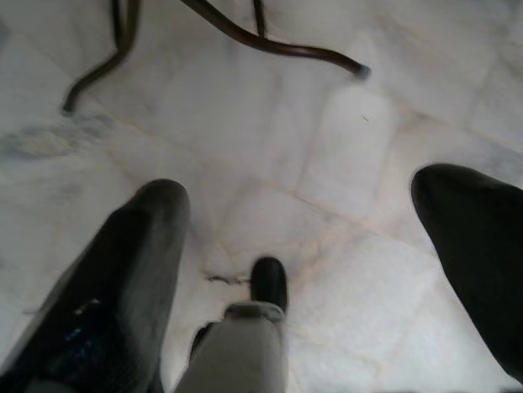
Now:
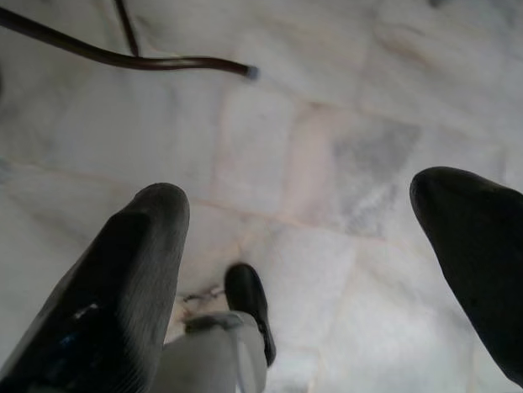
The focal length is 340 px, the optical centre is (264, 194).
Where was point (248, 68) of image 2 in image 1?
[361, 67]
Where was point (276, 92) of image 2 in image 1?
[383, 96]
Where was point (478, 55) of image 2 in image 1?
out of view
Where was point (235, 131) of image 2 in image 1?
[335, 129]
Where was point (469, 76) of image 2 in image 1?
out of view
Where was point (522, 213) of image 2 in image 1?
on the gripper
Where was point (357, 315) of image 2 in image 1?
[426, 339]
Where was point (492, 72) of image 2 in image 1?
out of view
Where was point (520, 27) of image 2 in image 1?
out of view
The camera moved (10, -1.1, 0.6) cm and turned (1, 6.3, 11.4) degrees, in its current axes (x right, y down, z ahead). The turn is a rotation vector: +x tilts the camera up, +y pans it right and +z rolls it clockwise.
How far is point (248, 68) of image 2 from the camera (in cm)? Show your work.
In image 1: (361, 67)
Lens distortion: small
Without the rotation = (361, 67) rotated by (-1, -6.3, -11.4) degrees = (296, 64)
Parallax in x = 296 - 248 = 48 px
Pixels from centre = 296 - 264 = 32 px
Depth = (focal length × move right - pixels from centre × move ahead) / parallax = (340 × 10 - 32 × 0.6) / 48 = (3400 - 19.2) / 48 = 3380.8 / 48 = 70.4 cm
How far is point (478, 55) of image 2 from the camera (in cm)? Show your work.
In image 1: out of view, so can't triangulate
Depth ≈ 82.4 cm
